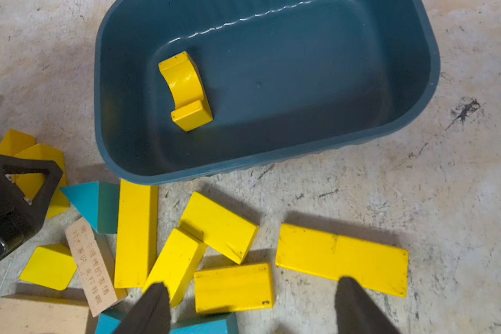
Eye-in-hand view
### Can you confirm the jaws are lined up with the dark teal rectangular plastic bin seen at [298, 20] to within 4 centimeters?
No

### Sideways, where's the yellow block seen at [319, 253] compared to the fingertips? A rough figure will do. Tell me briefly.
About 5 centimeters to the right.

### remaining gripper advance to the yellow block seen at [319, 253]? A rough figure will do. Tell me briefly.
Close to 10 centimeters.

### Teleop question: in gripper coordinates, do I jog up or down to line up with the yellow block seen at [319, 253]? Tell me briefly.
Move the gripper down.

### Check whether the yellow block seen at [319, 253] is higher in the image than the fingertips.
Yes.

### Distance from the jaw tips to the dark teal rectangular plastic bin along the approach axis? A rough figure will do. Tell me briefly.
The dark teal rectangular plastic bin: 24 centimeters.

